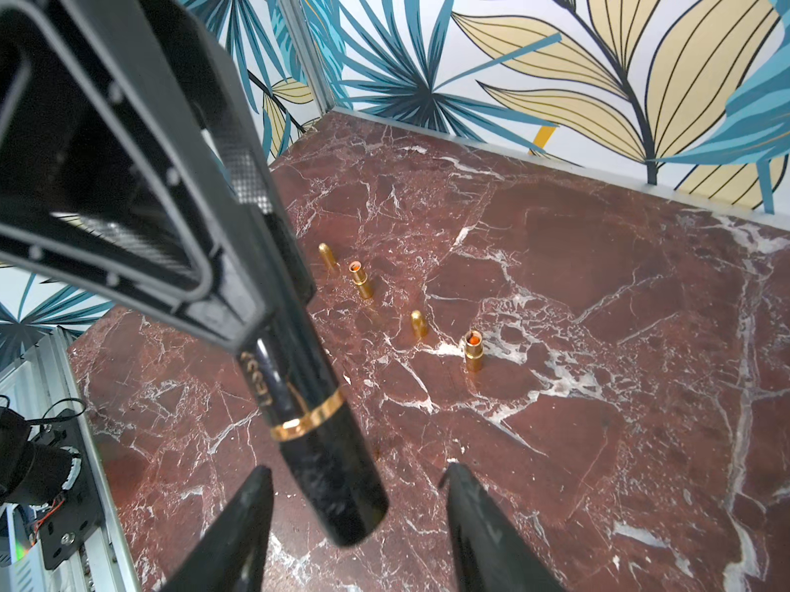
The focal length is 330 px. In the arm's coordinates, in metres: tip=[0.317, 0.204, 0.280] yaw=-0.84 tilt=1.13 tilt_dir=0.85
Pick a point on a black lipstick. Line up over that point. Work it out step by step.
Black lipstick: pixel (301, 405)
Spot straight below the gripper: (358, 481)
Error right in the image: about -0.004 m
Error up in the image: about 0.009 m
Image right, in the arm's axes = (cos(yaw), sin(yaw)) = (cos(-0.84), sin(-0.84)) = (0.667, -0.745)
Image up, in the arm's axes = (-sin(yaw), cos(yaw)) = (0.745, 0.667)
Move = error right * image right + error up * image up = -0.004 * (0.667, -0.745) + 0.009 * (0.745, 0.667) = (0.004, 0.009) m
Goal = tip + move = (0.317, 0.204) + (0.004, 0.009) = (0.321, 0.213) m
Distance to move = sqrt(0.004^2 + 0.009^2) = 0.010 m
Lined up before moving (within 0.02 m)? 0.010 < 0.02, so yes
